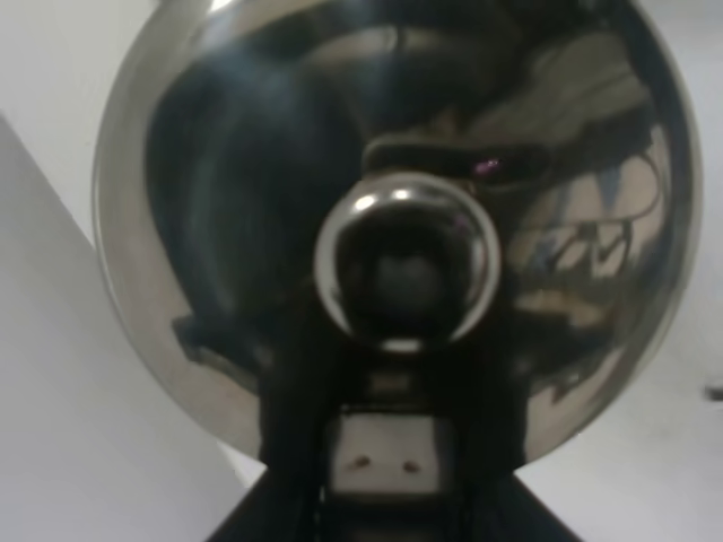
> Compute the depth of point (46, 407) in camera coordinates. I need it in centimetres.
41.0 cm from the camera.
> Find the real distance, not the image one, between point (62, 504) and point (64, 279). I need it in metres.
Approximately 0.136 m.
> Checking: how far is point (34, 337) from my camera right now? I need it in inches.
Around 16.4 in.
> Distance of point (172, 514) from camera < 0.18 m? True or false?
False.
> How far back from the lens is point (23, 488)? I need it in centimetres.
Approximately 38.7 cm.
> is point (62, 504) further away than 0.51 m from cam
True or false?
False.
